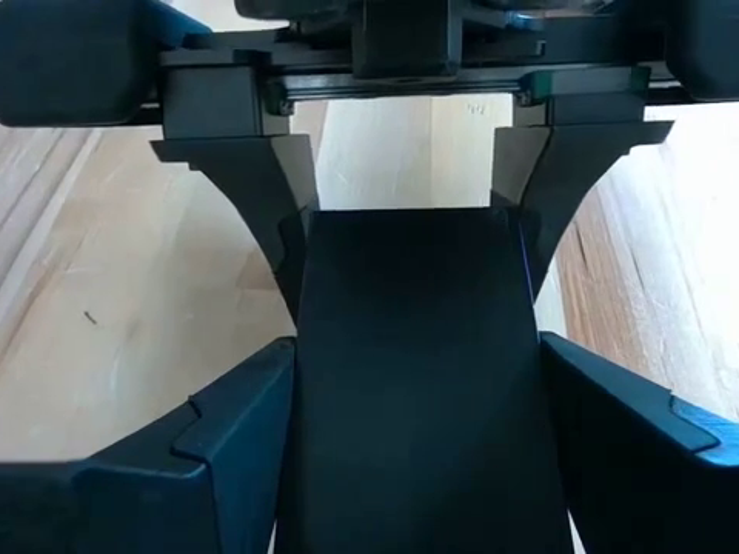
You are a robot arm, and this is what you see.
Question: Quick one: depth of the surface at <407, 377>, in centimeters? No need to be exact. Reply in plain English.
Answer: The range from the camera to the surface at <407, 377> is 9 centimeters.

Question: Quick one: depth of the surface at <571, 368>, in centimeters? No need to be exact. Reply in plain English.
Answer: In this image, the depth of the surface at <571, 368> is roughly 8 centimeters.

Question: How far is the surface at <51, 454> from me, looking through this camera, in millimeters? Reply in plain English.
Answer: The distance from the camera to the surface at <51, 454> is 137 millimeters.

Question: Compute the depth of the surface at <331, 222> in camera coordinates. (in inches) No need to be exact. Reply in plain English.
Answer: The surface at <331, 222> appears at a camera distance of 5 inches.

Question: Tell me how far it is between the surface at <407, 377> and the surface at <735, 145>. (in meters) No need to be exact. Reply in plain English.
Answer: The 3D distance between the surface at <407, 377> and the surface at <735, 145> comes to 0.20 meters.

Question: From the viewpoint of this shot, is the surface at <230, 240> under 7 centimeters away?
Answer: No.

